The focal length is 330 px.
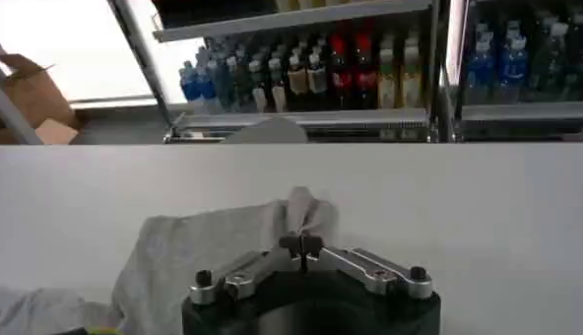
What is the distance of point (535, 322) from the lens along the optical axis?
15.3cm

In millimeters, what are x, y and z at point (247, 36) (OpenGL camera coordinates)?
(-166, 492, -1240)

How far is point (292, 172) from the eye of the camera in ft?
0.91

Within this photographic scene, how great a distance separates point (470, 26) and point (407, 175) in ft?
2.37

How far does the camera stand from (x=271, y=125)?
37.48 inches

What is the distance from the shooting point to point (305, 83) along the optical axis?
107.5 cm

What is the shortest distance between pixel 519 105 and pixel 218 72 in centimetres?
93.9

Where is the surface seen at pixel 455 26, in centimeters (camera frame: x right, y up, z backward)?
(39.5, 34.0, -78.5)

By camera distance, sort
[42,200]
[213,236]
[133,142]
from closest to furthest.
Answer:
[213,236] → [42,200] → [133,142]

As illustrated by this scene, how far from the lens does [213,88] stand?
47.03 inches

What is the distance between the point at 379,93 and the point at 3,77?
251.9 centimetres

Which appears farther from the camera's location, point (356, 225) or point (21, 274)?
point (21, 274)

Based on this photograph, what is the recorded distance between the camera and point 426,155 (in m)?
0.26

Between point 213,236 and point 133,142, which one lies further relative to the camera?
point 133,142

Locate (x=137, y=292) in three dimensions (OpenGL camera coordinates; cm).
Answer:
(-10.1, -8.2, -21.2)

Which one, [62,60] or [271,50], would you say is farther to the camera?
[62,60]

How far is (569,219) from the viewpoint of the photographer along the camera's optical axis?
0.19 m

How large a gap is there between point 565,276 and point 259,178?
209 millimetres

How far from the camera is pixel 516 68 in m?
0.86

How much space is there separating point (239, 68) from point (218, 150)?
0.86m

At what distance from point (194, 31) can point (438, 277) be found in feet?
3.58

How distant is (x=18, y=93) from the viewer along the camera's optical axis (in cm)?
203.3

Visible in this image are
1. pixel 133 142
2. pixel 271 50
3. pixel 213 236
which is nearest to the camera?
pixel 213 236
